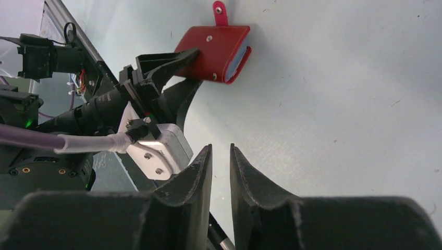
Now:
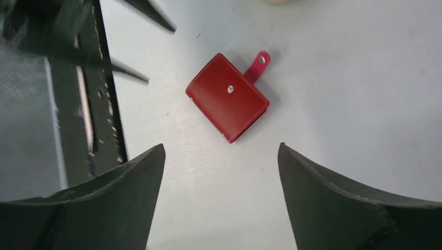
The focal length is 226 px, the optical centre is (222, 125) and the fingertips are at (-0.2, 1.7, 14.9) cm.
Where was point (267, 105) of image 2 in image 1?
[247, 29]
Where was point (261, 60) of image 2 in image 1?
[218, 11]
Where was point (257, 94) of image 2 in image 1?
[233, 28]
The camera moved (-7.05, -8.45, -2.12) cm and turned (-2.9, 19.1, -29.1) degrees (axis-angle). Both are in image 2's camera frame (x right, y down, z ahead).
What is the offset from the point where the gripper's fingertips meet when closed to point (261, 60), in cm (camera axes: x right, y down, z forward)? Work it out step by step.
In image 1: (218, 11)
Lens distortion: small
Corrected for the turn = (218, 11) rotated by (2.9, -19.1, 29.1) degrees = (205, -12)
Shift in y = -12 - 60 = -72 px
Pixels from centre = -12 - 125 = -137 px
Depth = (focal length * move down - pixels from centre * move ahead) / shift = (226 * (-8.45) - (-137) * (-2.12)) / (-72) = (-1909.7 - 290.44) / (-72) = -2200.14 / (-72) = 30.6 cm
Right of the camera = (x - centre x) * depth / focal length = (261 - 222) * 30.6 / 226 = 5.3 cm
Down from the camera = (y - centre y) * depth / focal length = (60 - 125) * 30.6 / 226 = -8.8 cm
Offset = (right, down, depth) - fingertips = (5.3, -8.8, 30.6) - (-0.2, 1.7, 14.9) = (5.5, -10.5, 15.7) cm
Would closing now pinch that exact spot? no
